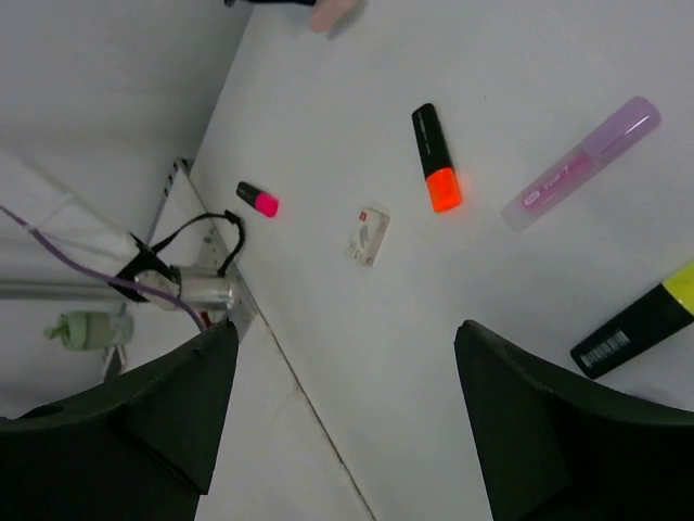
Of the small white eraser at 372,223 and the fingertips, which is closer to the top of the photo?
the small white eraser at 372,223
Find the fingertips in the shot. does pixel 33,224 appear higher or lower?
higher
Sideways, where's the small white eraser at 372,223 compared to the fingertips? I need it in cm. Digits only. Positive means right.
2.3
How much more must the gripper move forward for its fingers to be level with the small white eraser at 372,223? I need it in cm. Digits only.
23.4
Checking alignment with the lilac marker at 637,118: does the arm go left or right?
right
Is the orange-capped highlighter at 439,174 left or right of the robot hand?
right
